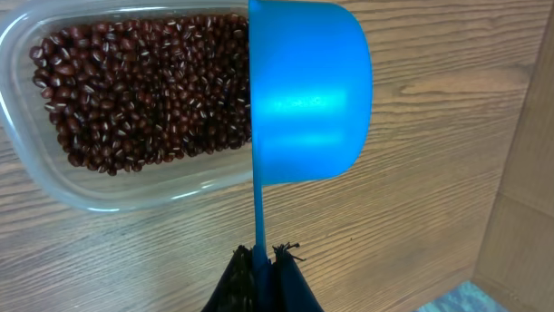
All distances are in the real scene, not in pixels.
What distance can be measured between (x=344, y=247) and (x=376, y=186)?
0.300ft

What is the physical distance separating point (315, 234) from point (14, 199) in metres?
0.287

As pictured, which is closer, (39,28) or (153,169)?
(39,28)

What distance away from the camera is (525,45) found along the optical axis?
0.405 metres

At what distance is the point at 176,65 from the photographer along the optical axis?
0.192 m

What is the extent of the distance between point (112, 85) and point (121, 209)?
0.244 feet

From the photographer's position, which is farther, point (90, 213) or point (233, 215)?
point (233, 215)

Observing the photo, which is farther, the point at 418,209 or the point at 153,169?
the point at 418,209

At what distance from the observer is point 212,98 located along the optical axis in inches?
8.07

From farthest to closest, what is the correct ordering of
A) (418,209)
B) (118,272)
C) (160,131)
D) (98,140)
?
(418,209) > (118,272) > (160,131) > (98,140)

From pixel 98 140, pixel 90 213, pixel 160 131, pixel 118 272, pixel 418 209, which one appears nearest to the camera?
pixel 98 140

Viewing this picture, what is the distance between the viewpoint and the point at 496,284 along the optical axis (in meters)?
0.563

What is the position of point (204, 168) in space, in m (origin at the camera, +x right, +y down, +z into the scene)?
(-0.053, 0.009, 0.215)

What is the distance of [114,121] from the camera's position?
180mm

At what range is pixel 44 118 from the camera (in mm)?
152

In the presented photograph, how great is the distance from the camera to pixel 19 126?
13.5cm

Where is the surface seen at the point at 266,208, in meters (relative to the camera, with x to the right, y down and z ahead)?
(-0.012, 0.055, 0.310)

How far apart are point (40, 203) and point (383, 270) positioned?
436mm

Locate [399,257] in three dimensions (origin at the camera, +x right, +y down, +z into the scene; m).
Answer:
(0.190, 0.157, 0.457)

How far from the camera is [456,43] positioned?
1.135 feet

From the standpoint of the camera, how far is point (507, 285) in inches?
21.50

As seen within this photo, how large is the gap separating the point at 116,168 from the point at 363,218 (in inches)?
11.89

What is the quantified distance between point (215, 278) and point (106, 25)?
257 millimetres
